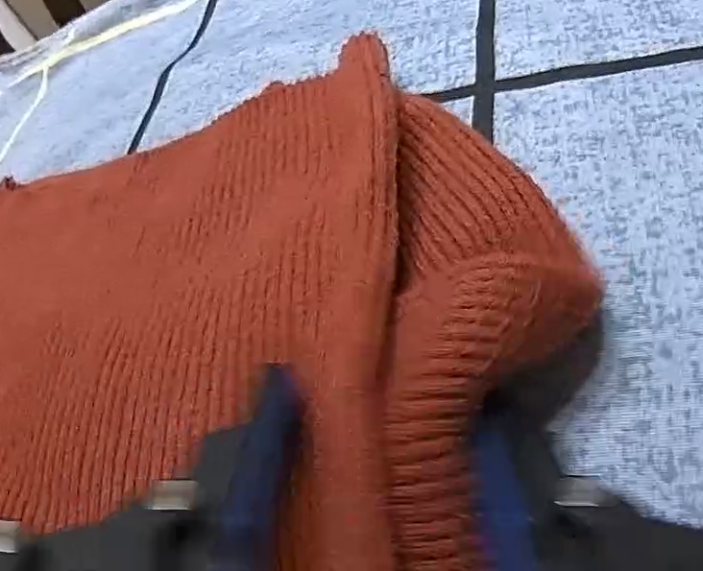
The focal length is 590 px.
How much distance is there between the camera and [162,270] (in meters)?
0.179

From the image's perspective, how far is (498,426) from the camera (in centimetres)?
10.1

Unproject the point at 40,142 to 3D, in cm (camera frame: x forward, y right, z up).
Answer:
(32.1, -19.2, 8.4)

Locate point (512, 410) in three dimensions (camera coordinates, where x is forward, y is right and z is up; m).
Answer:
(0.105, 0.029, -0.023)

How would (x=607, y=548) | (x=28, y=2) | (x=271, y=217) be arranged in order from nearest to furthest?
(x=607, y=548), (x=271, y=217), (x=28, y=2)

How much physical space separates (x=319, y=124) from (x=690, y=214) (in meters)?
0.113

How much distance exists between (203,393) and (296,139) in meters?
0.085

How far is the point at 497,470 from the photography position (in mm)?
90

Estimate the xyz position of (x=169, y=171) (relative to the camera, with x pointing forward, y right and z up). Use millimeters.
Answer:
(212, -69, 42)

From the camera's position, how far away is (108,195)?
22.7 cm

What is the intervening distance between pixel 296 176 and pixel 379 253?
5.1cm

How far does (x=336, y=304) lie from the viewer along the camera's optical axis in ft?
0.432

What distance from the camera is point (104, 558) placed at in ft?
0.226

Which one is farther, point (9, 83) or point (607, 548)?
point (9, 83)

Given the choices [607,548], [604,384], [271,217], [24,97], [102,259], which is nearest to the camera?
[607,548]

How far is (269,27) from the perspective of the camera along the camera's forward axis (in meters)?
0.261

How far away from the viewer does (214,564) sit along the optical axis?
73mm

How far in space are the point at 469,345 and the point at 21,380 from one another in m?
0.158

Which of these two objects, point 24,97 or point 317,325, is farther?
point 24,97

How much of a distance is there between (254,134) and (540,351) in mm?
127

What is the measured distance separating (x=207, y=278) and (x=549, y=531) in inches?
4.61

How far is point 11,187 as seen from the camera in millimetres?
286

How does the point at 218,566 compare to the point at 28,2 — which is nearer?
the point at 218,566
